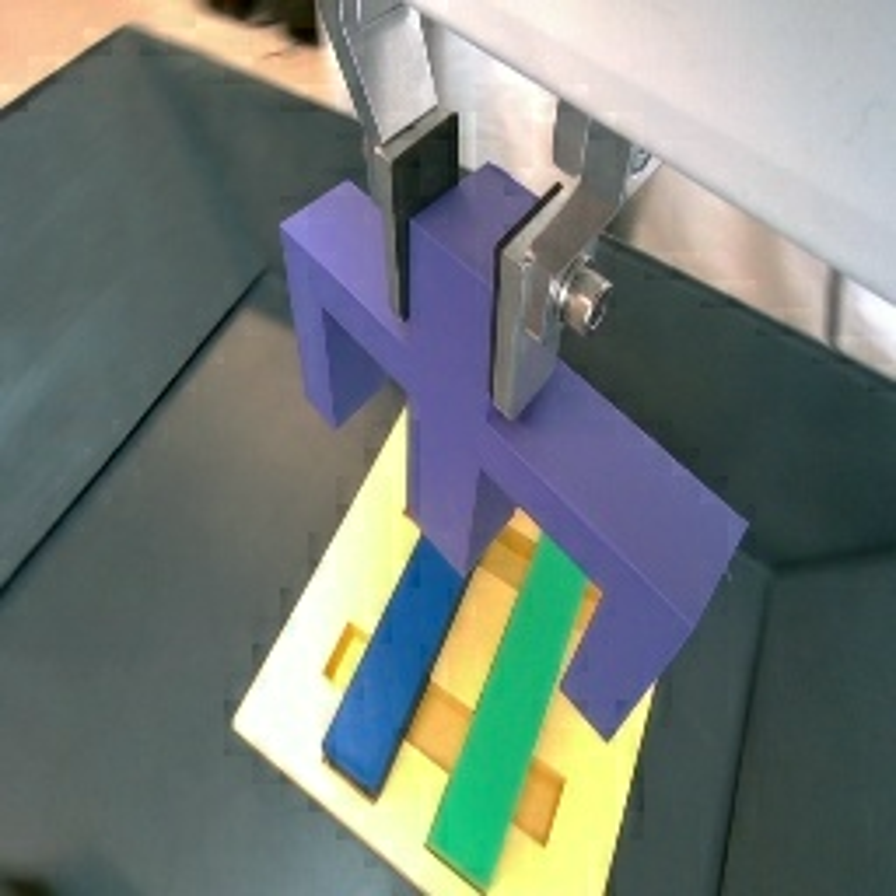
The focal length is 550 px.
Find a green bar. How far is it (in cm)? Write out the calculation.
Pixel: (477, 806)
Edge pixels: (481, 702), (541, 722)
Size in the image = √((541 - 481)² + (722 - 702)²) = 63 px
Physical size ≈ 3.6 cm
Distance = focal length · physical size / size in the image = 550 · 3.6 / 63 = 31.4 cm
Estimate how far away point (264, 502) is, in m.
0.469
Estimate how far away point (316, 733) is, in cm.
34.0
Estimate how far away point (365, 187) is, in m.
0.466
